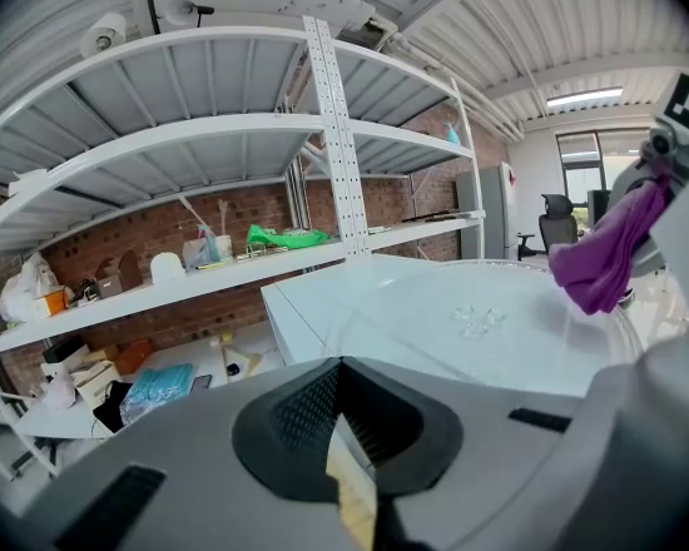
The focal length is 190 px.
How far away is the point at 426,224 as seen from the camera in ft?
2.675

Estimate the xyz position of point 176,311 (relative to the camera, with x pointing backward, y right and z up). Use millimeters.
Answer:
(-894, -1004, -224)

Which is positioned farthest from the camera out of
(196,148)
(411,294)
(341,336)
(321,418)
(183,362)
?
(183,362)

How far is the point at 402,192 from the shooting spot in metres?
1.567

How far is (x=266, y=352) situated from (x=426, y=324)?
31.45 inches

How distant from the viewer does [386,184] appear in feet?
4.826

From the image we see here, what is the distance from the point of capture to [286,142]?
0.608 metres

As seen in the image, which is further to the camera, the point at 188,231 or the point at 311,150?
the point at 188,231

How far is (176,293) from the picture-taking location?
38.4 centimetres

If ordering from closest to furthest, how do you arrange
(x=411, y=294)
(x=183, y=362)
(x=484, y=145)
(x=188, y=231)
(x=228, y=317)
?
(x=411, y=294) < (x=183, y=362) < (x=188, y=231) < (x=228, y=317) < (x=484, y=145)

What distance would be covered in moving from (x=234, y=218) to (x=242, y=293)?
1.495 feet

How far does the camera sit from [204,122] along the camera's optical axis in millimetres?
338

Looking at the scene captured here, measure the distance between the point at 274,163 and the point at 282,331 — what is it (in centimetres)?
90.1

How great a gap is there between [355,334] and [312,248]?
16.82 inches

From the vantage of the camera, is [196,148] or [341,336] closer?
[341,336]

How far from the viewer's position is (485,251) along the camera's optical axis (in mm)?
1786

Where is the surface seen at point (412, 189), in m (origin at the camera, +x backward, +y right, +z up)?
(-1.491, 0.592, 0.736)

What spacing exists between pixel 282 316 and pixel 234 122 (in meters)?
0.534

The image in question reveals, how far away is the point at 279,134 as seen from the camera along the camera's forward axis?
21.15 inches

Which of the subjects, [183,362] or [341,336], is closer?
[341,336]

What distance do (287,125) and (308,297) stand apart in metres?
0.511

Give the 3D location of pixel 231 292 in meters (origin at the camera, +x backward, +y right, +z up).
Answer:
(-1.039, -0.686, -0.107)

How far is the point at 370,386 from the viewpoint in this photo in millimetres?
82
